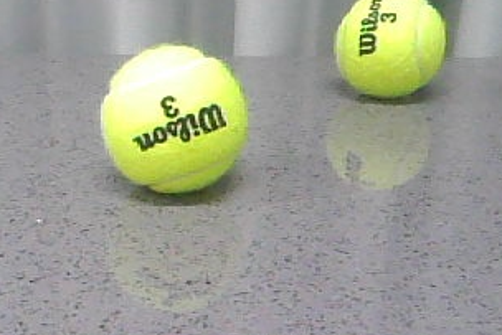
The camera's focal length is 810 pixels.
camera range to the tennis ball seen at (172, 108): 0.351 m.
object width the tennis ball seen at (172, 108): 0.066 m.
